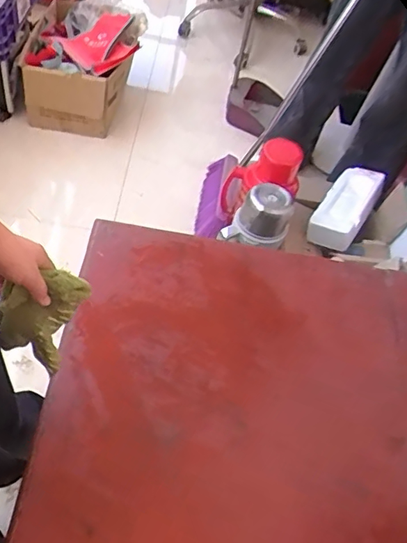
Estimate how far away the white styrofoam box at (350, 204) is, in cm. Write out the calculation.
Edge pixels: (367, 169), (320, 247)
True size ≈ 25.6 cm
Size in the image = √((367 - 320)² + (247 - 169)²) = 91 px
Focal length ≈ 500 px
Depth = focal length × true size / size in the image = 500 × 25.6 / 91 = 140.7 cm
